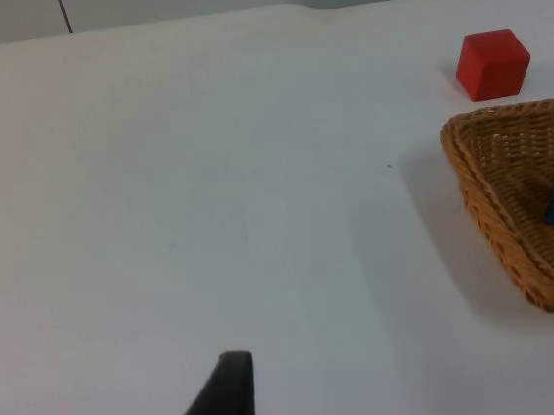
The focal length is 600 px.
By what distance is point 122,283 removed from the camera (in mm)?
482

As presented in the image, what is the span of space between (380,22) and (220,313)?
437 millimetres

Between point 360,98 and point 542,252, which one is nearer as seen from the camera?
point 542,252

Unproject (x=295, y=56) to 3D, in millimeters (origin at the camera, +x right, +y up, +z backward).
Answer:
(20, 171, -687)

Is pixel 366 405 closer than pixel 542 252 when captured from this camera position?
Yes

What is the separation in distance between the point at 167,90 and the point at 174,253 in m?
0.226

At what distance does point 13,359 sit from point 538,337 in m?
0.382

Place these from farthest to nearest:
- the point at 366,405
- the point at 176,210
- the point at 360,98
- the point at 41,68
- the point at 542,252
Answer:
1. the point at 41,68
2. the point at 360,98
3. the point at 176,210
4. the point at 542,252
5. the point at 366,405

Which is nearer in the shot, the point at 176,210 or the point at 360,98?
the point at 176,210

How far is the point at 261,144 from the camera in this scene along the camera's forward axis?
1.934ft

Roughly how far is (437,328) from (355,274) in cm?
7.5

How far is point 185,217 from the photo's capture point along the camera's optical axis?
52.8 centimetres

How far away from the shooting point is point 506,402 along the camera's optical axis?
0.408 m

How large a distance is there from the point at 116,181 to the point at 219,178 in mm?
96

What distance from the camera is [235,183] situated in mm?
554

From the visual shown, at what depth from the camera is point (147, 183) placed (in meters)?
0.557

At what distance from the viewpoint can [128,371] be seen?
1.408 ft

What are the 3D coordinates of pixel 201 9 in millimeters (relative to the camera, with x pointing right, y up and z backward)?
(-92, 243, -747)

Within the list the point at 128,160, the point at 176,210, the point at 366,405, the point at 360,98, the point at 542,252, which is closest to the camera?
the point at 366,405

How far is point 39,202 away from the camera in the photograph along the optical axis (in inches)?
21.43

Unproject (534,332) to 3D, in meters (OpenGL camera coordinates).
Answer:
(0.188, -0.091, -0.444)

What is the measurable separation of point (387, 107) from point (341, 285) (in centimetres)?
22.9

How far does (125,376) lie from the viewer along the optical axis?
0.427 m
